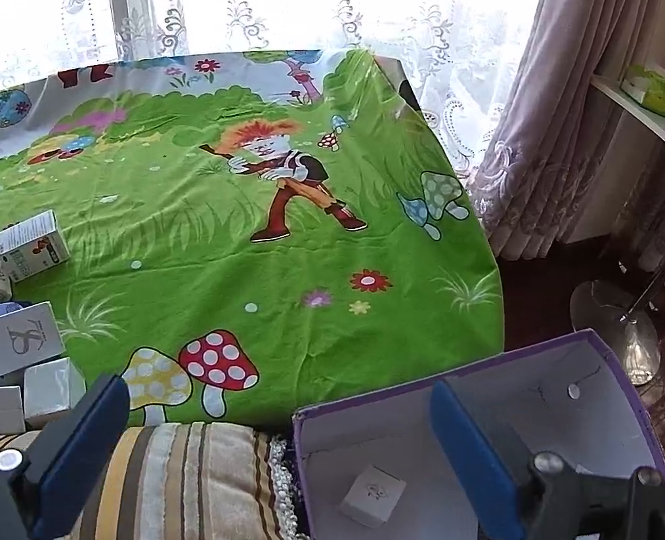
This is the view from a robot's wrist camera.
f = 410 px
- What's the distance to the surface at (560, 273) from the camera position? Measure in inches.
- Close to 50.5 inches.
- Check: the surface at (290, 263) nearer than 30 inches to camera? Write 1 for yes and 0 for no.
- 1
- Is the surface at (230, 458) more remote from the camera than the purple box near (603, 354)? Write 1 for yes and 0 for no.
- 0
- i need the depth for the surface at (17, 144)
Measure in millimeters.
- Maybe 498 millimeters.
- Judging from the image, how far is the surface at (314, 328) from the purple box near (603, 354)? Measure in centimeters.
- My estimate is 28.4 centimeters.
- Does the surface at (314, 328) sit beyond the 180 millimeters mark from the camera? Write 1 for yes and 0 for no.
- 1
